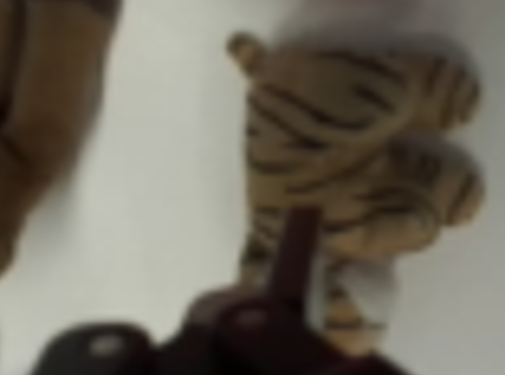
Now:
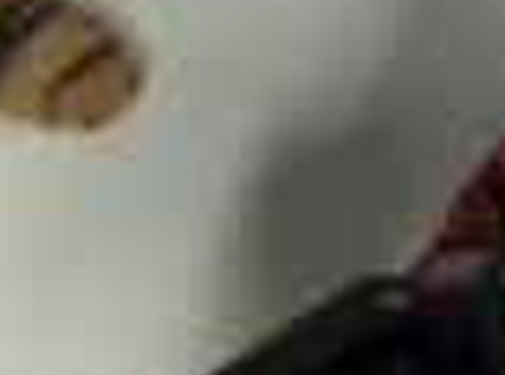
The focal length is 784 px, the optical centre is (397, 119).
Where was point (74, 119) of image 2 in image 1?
[461, 220]
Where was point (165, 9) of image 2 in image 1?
[487, 142]
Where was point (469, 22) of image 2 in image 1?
out of view
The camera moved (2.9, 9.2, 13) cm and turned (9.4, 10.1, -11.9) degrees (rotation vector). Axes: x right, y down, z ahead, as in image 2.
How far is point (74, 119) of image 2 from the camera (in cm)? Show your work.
Match in image 1: (461, 220)
Lens distortion: small
Without the rotation = (461, 220) rotated by (-9.4, -10.1, 11.9) degrees = (286, 352)
Disparity in y = 352 - 119 = 233 px
Pixels from centre = 352 - 119 = 233 px
Depth = (focal length · move down - pixels from centre · move ahead) / disparity = (784 · 9.2 - 233 · 13) / 233 = (7212.8 - 3029) / 233 = 4183.8 / 233 = 18.0 cm
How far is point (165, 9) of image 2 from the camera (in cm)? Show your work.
Match in image 1: (487, 142)
Lens distortion: small
Without the rotation = (487, 142) rotated by (-9.4, -10.1, 11.9) degrees = (329, 276)
Disparity in y = 276 - 9 = 267 px
Pixels from centre = 276 - 119 = 157 px
Depth = (focal length · move down - pixels from centre · move ahead) / disparity = (784 · 9.2 - 157 · 13) / 267 = (7212.8 - 2041) / 267 = 5171.8 / 267 = 19.4 cm
